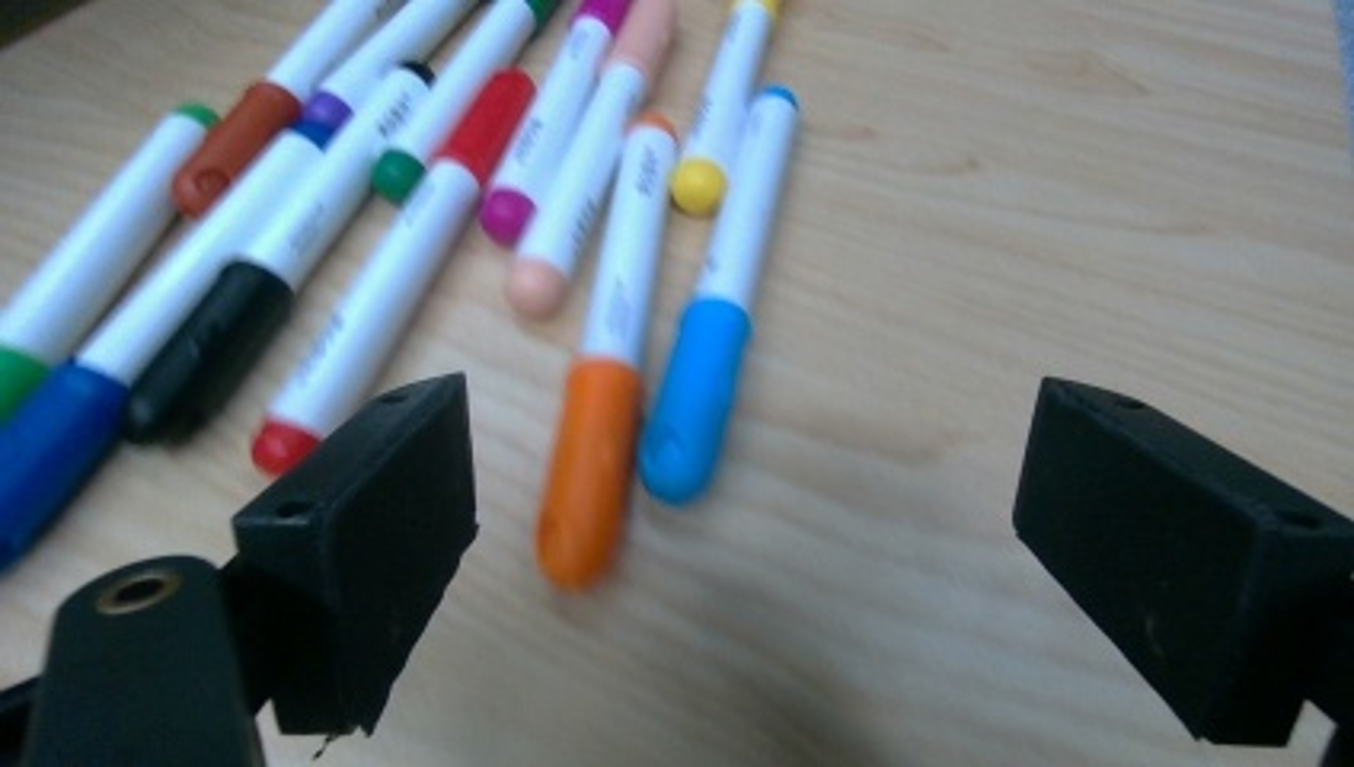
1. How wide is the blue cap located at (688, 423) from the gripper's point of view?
1.5 cm
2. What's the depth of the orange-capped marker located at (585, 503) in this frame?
13.4 cm
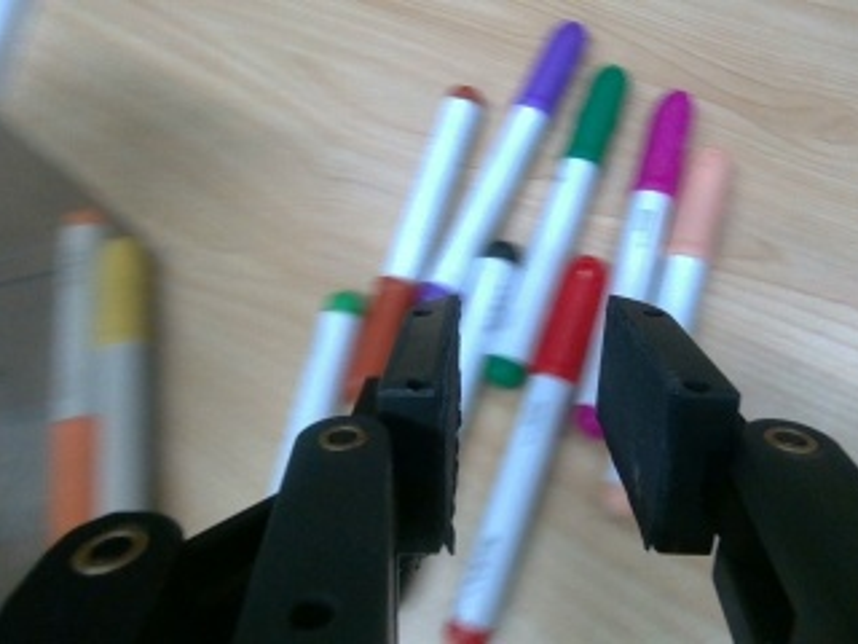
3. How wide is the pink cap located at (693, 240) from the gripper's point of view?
1.5 cm
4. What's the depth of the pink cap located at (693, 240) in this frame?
20.3 cm
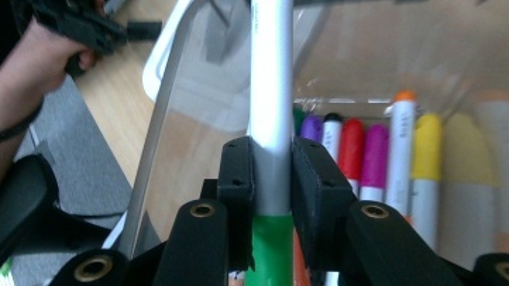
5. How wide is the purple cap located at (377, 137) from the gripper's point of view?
1.5 cm
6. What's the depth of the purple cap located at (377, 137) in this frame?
22.0 cm
